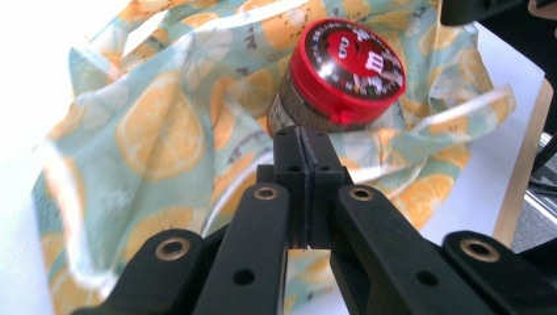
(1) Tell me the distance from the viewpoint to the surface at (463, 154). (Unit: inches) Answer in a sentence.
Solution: The surface at (463, 154) lies at roughly 7.3 in from the camera.
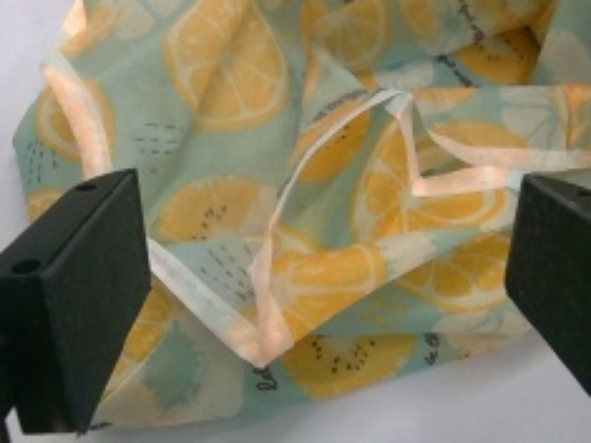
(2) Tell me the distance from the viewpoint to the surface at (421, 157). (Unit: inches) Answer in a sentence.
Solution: The surface at (421, 157) lies at roughly 6.4 in from the camera.
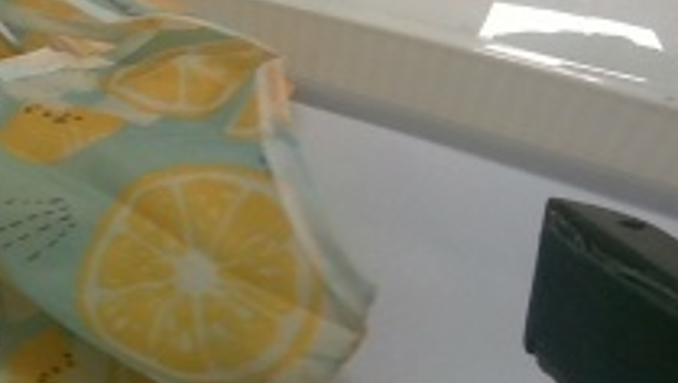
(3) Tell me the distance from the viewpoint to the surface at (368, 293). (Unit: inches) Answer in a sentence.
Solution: The surface at (368, 293) lies at roughly 5.5 in from the camera.
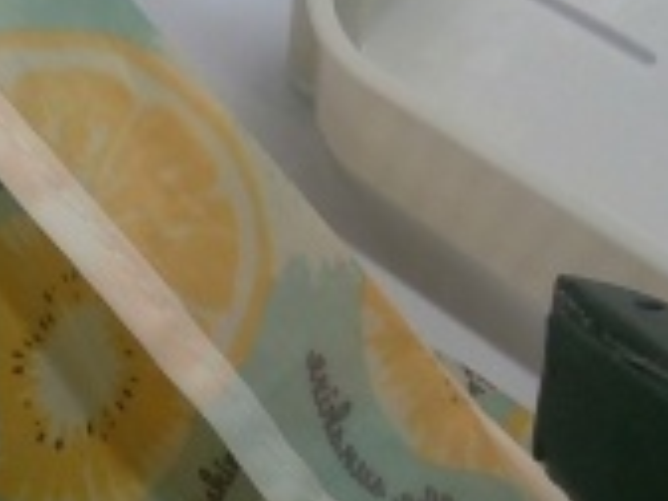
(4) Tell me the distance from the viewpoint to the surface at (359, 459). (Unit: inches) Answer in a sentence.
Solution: The surface at (359, 459) lies at roughly 4.9 in from the camera.
